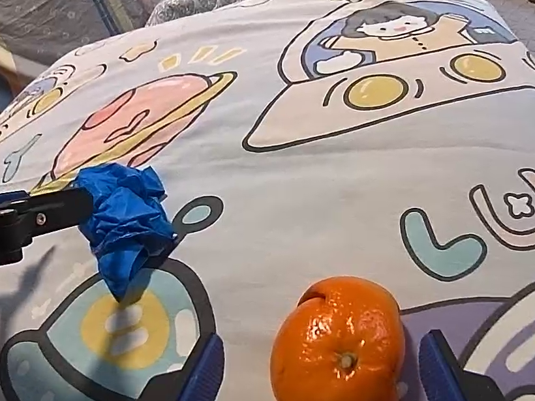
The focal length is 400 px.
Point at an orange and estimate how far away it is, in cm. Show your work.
Position in the image: (335, 362)
Edges: (270, 369), (400, 369)
Size in pixels = 400 − 270 = 130 px
True size ≈ 4.2 cm
Depth = focal length × true size / size in pixels = 400 × 4.2 / 130 = 12.9 cm
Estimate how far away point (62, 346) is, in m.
0.181
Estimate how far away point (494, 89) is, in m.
0.263
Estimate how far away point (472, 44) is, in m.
0.313
